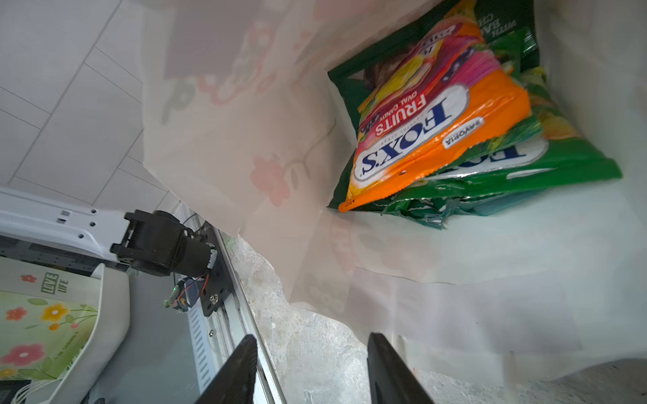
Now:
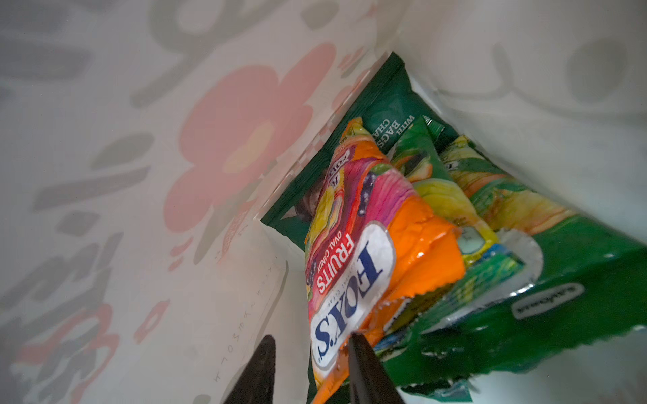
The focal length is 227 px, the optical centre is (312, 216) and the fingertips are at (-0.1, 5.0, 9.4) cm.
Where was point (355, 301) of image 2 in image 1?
[416, 136]
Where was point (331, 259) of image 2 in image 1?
[397, 112]
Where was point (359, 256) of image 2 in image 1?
[432, 108]
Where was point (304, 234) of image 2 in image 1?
[360, 99]
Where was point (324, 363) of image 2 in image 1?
[364, 177]
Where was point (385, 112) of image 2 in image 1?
[496, 6]
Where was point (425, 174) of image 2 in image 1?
[507, 71]
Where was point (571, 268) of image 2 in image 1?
[558, 158]
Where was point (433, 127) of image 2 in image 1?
[527, 44]
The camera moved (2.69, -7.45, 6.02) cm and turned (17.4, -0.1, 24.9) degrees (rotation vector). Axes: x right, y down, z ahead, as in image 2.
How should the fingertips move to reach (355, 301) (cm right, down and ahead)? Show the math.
Same point in image 1: (416, 136)
Lens distortion: small, but non-square pixels can throw off triangulation
Estimated depth ≈ 12.1 cm
Right of the camera ≈ 2.3 cm
Down from the camera ≈ 4.2 cm
Offset = (right, down, depth) - fingertips = (2.3, 4.2, 12.1) - (-0.1, 5.0, 9.4) = (2.4, -0.8, 2.7) cm
Between the fingers? no
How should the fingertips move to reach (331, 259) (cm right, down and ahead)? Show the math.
Same point in image 1: (397, 112)
Lens distortion: small, but non-square pixels can throw off triangulation
Estimated depth ≈ 14.5 cm
Right of the camera = (x - centre x) · depth / focal length = (331 - 312) · 14.5 / 227 = 1.2 cm
Down from the camera = (y - centre y) · depth / focal length = (259 - 216) · 14.5 / 227 = 2.7 cm
Offset = (right, down, depth) - fingertips = (1.2, 2.7, 14.5) - (-0.1, 5.0, 9.4) = (1.3, -2.3, 5.1) cm
Between the fingers? no
